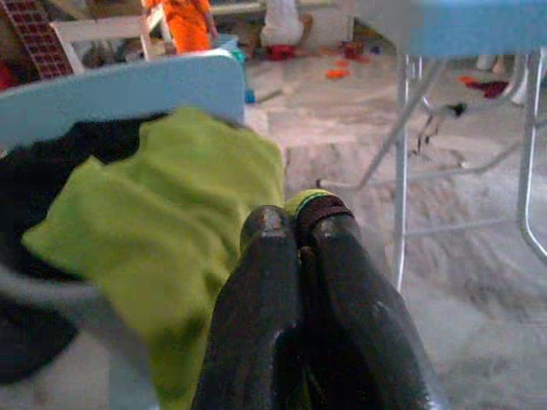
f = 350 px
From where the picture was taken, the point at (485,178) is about 47.8 in away.
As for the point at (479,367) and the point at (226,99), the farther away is the point at (479,367).
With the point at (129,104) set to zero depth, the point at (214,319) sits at -17.9 in.
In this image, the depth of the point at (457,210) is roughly 43.4 in.
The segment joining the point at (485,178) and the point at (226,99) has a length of 41.4 in.
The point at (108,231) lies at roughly 11.5 in from the camera.
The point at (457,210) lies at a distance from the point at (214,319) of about 47.1 in.
